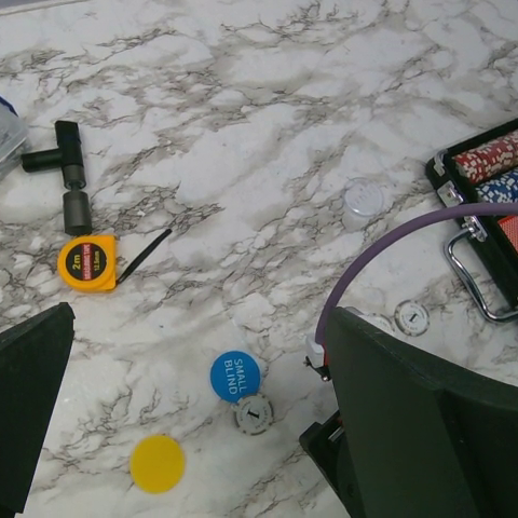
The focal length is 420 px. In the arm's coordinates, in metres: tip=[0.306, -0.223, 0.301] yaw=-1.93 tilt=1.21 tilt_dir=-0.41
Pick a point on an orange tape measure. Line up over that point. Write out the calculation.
Orange tape measure: at (89, 262)
Going straight down, the gripper lands at: (170, 377)
Offset right in the image ≈ -0.084 m
Offset up in the image ≈ 0.107 m
Image right, in the arm's axes = (cos(yaw), sin(yaw)) = (cos(-1.93), sin(-1.93)) = (-0.352, -0.936)
Image up, in the arm's axes = (-sin(yaw), cos(yaw)) = (0.936, -0.352)
Move = offset right × image right + offset up × image up = -0.084 × (-0.352, -0.936) + 0.107 × (0.936, -0.352) = (0.130, 0.041) m
Target = tip + move = (0.306, -0.223) + (0.130, 0.041) = (0.436, -0.182) m
Length of the move = √(0.130² + 0.041²) = 0.136 m
Lined up to begin with (within 0.02 m)? 0.136 ≥ 0.02, so no
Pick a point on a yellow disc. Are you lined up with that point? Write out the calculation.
Yellow disc: at (157, 463)
Going straight down, the gripper lands at: (170, 377)
Offset right in the image ≈ -0.011 m
Offset up in the image ≈ -0.078 m
Image right, in the arm's axes = (cos(yaw), sin(yaw)) = (cos(-1.93), sin(-1.93)) = (-0.352, -0.936)
Image up, in the arm's axes = (-sin(yaw), cos(yaw)) = (0.936, -0.352)
Move = offset right × image right + offset up × image up = -0.011 × (-0.352, -0.936) + (-0.078) × (0.936, -0.352) = (-0.069, 0.038) m
Target = tip + move = (0.306, -0.223) + (-0.069, 0.038) = (0.237, -0.185) m
Length of the move = √((-0.069)² + 0.038²) = 0.079 m
Lined up (within 0.02 m)? 0.079 ≥ 0.02, so no
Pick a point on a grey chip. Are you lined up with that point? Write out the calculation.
Grey chip: at (255, 412)
Going straight down, the gripper lands at: (170, 377)
Offset right in the image ≈ 0.082 m
Offset up in the image ≈ -0.033 m
Image right, in the arm's axes = (cos(yaw), sin(yaw)) = (cos(-1.93), sin(-1.93)) = (-0.352, -0.936)
Image up, in the arm's axes = (-sin(yaw), cos(yaw)) = (0.936, -0.352)
Move = offset right × image right + offset up × image up = 0.082 × (-0.352, -0.936) + (-0.033) × (0.936, -0.352) = (-0.060, -0.065) m
Target = tip + move = (0.306, -0.223) + (-0.060, -0.065) = (0.246, -0.288) m
Length of the move = √((-0.060)² + (-0.065)²) = 0.088 m
Lined up (within 0.02 m)? 0.088 ≥ 0.02, so no
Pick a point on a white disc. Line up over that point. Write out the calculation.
White disc: at (363, 196)
Going straight down, the gripper lands at: (170, 377)
Offset right in the image ≈ 0.219 m
Offset up in the image ≈ 0.206 m
Image right, in the arm's axes = (cos(yaw), sin(yaw)) = (cos(-1.93), sin(-1.93)) = (-0.352, -0.936)
Image up, in the arm's axes = (-sin(yaw), cos(yaw)) = (0.936, -0.352)
Move = offset right × image right + offset up × image up = 0.219 × (-0.352, -0.936) + 0.206 × (0.936, -0.352) = (0.116, -0.277) m
Target = tip + move = (0.306, -0.223) + (0.116, -0.277) = (0.422, -0.500) m
Length of the move = √(0.116² + (-0.277)²) = 0.300 m
Lined up to begin with (within 0.02 m)? 0.300 ≥ 0.02, so no
